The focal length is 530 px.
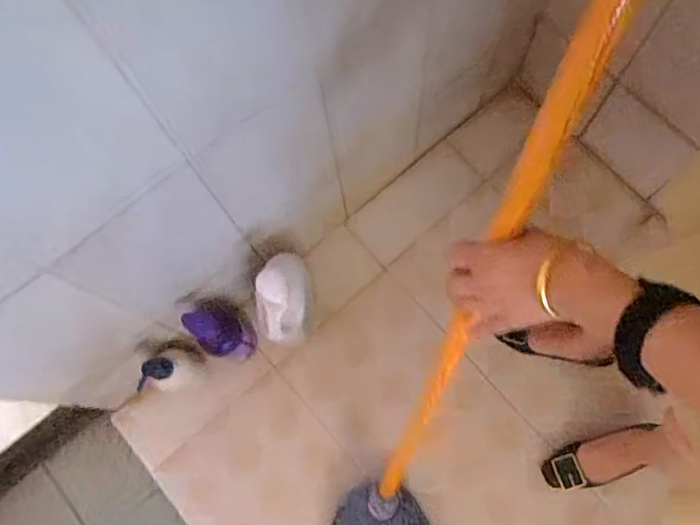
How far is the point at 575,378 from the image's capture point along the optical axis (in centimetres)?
100.9

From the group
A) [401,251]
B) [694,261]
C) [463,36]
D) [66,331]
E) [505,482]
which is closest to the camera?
[694,261]

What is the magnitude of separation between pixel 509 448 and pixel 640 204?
571 mm

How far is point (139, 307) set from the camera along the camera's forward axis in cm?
83.0

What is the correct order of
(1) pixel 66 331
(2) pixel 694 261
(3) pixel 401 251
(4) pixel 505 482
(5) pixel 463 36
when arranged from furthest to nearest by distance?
(3) pixel 401 251 → (4) pixel 505 482 → (5) pixel 463 36 → (1) pixel 66 331 → (2) pixel 694 261

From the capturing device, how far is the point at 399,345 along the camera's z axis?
1057 millimetres

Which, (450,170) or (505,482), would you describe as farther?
(450,170)

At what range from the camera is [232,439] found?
1.038m

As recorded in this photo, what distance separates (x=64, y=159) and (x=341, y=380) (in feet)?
2.188

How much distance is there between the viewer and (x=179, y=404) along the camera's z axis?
41.69 inches

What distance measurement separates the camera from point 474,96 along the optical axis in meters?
1.093

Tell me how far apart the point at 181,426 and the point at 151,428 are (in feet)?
0.195

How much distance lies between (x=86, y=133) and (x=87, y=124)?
10 mm

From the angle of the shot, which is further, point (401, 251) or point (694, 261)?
point (401, 251)

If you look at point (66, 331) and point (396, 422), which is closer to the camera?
point (66, 331)

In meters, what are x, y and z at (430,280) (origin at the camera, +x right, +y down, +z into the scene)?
(0.168, 0.036, 1.087)

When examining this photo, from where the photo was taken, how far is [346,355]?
1.062 metres

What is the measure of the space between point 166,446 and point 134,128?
688mm

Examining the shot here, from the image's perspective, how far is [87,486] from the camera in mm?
1083

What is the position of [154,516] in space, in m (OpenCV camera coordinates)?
(-0.392, 0.512, 1.095)

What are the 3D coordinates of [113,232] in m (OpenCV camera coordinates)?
(-0.280, -0.036, 0.648)

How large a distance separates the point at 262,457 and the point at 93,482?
13.99 inches

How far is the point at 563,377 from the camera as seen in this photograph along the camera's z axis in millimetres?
1013
